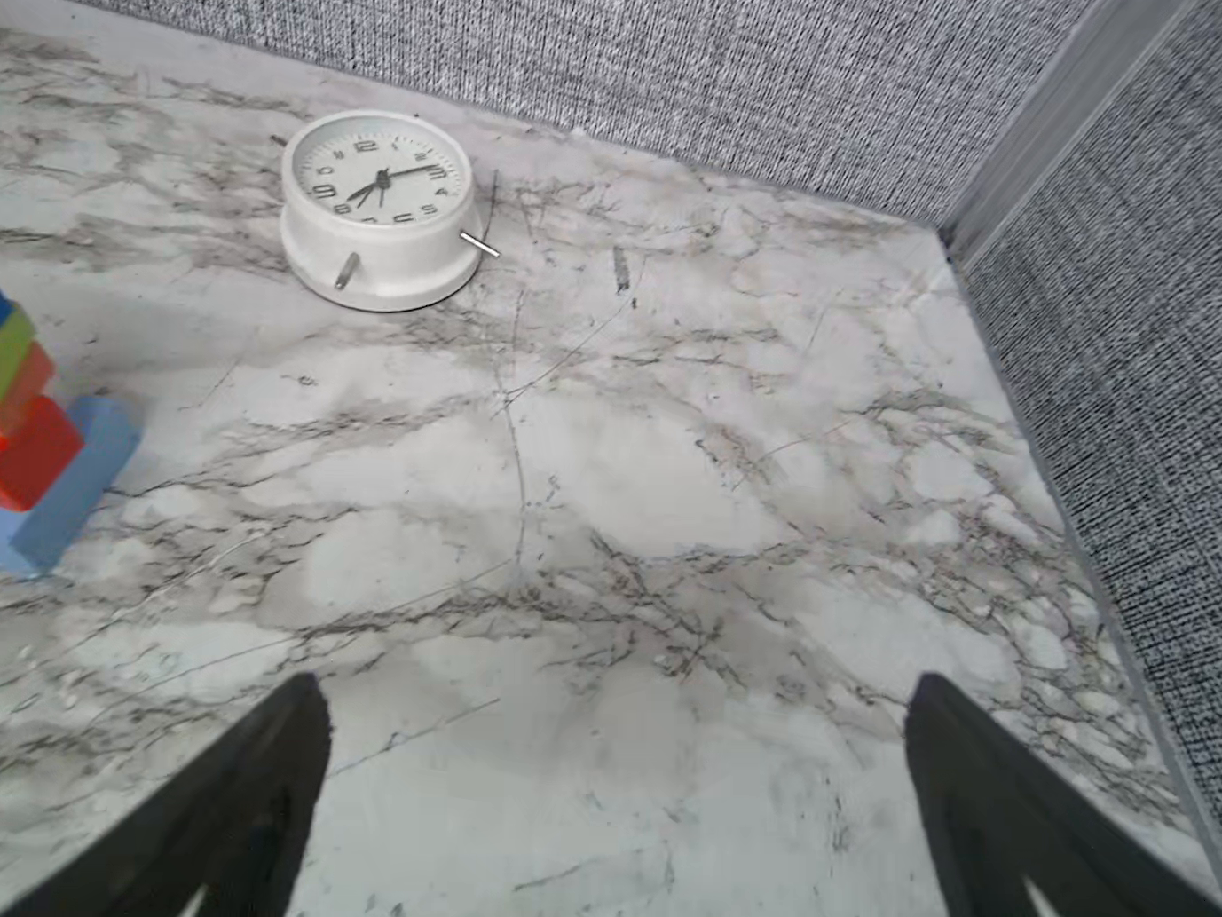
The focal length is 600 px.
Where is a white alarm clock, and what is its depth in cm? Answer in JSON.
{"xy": [382, 231], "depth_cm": 30.8}
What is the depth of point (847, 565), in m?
0.316
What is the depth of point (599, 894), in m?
0.211
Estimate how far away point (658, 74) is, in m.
0.509
